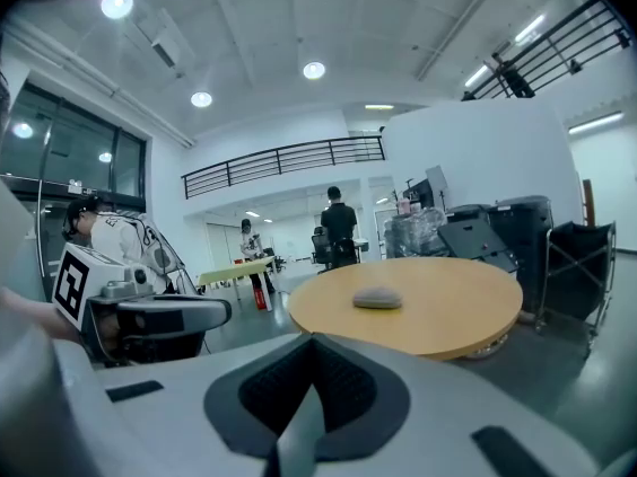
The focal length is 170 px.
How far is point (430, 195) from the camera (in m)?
2.425
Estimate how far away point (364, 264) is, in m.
1.189
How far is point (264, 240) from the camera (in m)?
6.498
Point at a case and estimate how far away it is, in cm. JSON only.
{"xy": [377, 300], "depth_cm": 50.7}
